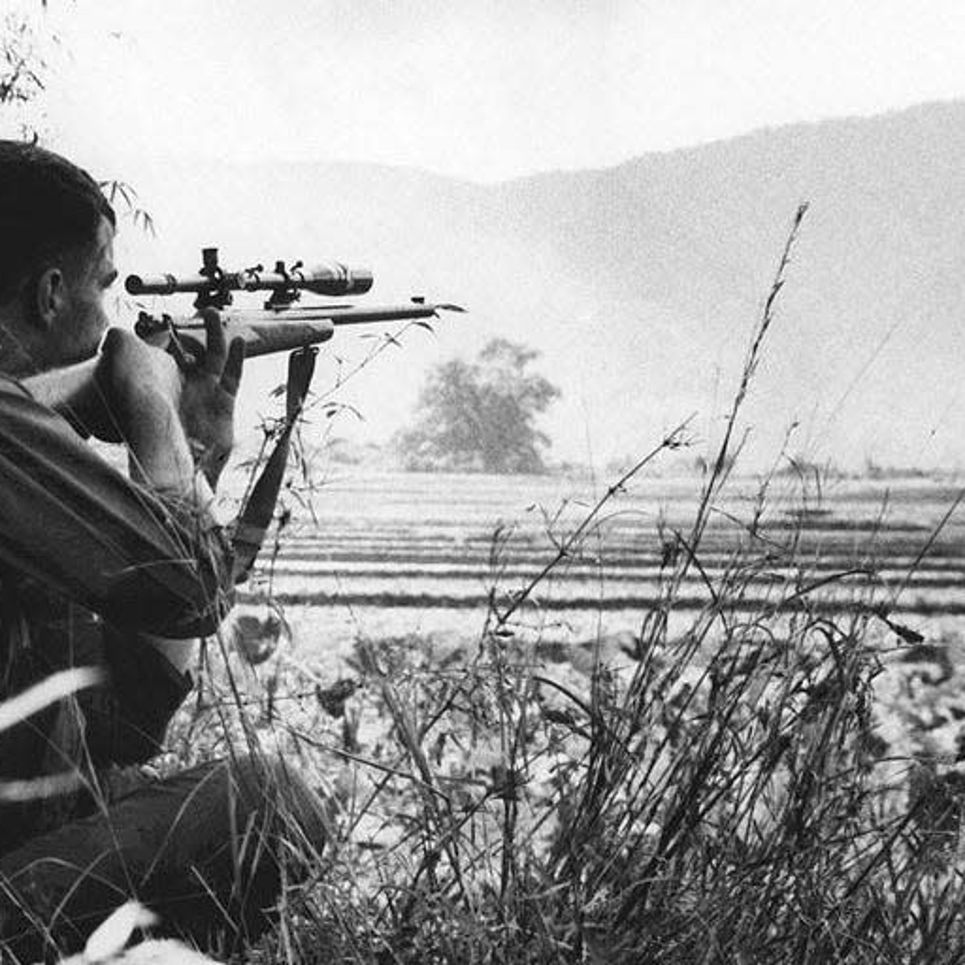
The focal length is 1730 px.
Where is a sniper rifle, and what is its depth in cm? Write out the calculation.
Position in the image: (257, 340)
Endpoints: (76, 421), (458, 306)
Size in pixels = sqrt((458 - 76)^2 + (421 - 306)^2) = 399 px
Actual size ≈ 72.3 cm
Distance from the camera = focal length * actual size / size in pixels = 1730 * 72.3 / 399 = 313.5 cm
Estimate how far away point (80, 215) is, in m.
2.264
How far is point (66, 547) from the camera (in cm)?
197.9
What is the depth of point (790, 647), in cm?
204.6
